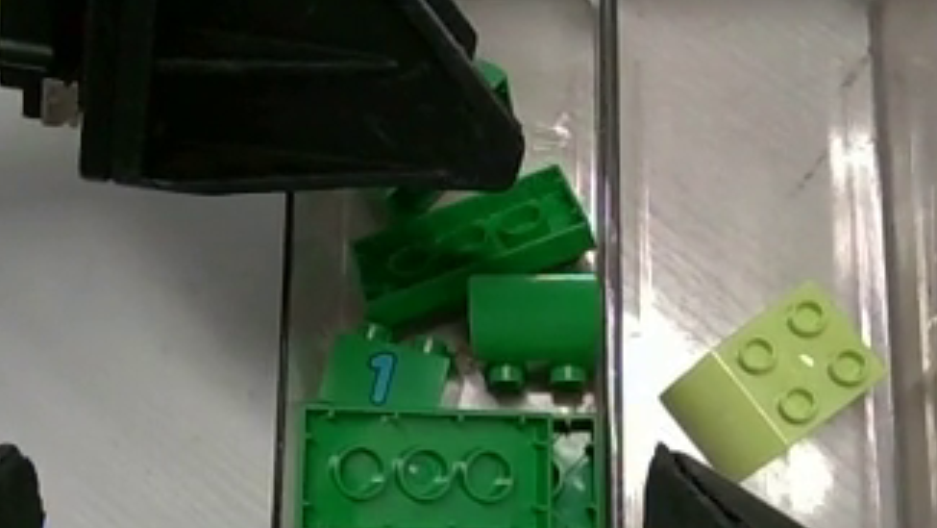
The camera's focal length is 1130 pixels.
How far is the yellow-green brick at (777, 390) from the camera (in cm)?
28.5
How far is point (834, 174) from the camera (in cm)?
31.7
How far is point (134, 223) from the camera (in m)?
0.349
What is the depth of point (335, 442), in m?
0.278
